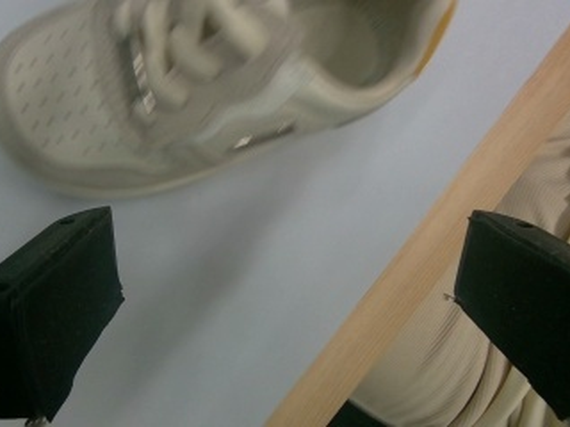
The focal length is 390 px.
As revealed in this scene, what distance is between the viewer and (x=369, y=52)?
0.132 meters

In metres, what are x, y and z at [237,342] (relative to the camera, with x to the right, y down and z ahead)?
(-0.022, 0.059, 0.176)

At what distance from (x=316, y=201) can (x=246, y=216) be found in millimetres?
33

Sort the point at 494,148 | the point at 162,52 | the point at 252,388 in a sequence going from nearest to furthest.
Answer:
the point at 162,52 → the point at 252,388 → the point at 494,148

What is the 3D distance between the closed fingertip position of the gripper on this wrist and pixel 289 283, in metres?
0.070

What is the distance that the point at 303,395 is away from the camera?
8.04 inches

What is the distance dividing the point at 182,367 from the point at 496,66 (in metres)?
0.205

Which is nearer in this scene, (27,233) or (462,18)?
(27,233)

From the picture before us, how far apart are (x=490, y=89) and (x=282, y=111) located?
5.13 inches

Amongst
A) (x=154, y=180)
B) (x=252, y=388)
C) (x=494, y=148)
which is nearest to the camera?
(x=154, y=180)

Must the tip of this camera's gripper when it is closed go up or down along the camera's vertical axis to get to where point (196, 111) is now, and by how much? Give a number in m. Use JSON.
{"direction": "up", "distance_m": 0.038}

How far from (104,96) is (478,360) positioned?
280 millimetres

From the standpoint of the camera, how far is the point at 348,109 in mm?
123

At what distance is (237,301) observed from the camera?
0.175 m

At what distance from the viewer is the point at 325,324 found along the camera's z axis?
0.185m

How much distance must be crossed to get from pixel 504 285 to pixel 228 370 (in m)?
0.129

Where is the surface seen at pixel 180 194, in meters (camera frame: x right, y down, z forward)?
(-0.046, -0.008, 0.165)

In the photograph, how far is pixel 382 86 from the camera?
0.409ft

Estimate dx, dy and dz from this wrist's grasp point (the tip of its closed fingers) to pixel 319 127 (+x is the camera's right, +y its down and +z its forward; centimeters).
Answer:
(1.2, -3.6, 1.5)

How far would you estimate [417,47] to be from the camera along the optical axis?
118 millimetres

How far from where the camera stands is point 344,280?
0.185 metres

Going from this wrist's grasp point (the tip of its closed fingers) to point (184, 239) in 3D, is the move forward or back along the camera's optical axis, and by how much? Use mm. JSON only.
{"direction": "forward", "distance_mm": 53}

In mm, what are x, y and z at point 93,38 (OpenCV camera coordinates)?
(-60, -55, 116)

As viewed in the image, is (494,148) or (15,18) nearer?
(15,18)

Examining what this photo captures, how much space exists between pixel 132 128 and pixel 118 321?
0.089 metres

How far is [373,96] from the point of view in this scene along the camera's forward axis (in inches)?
4.91

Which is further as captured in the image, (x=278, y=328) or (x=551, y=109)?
(x=551, y=109)
